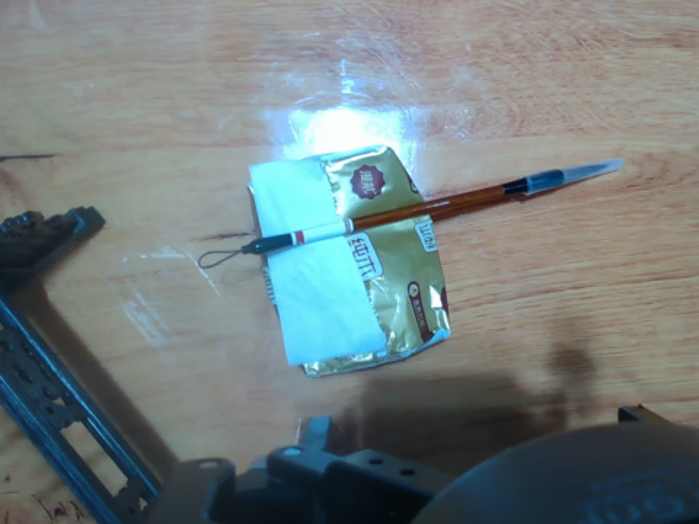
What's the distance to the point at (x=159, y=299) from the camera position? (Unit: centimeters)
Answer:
approximately 42.9 cm
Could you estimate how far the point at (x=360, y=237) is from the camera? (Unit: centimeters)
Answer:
approximately 36.9 cm
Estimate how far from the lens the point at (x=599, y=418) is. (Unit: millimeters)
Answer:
approximately 425 mm
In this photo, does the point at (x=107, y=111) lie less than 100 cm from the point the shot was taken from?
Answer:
yes
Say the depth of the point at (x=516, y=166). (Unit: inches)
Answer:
approximately 16.6 in
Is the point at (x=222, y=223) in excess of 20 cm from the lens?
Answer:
yes
